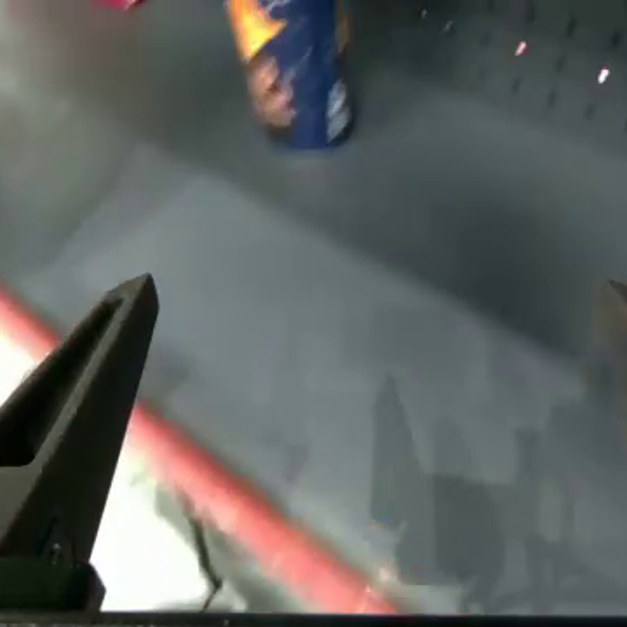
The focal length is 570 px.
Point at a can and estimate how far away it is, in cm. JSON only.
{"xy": [289, 32], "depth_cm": 30.3}
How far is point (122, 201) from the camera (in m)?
0.401
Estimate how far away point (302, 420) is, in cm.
31.3
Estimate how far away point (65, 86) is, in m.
0.477
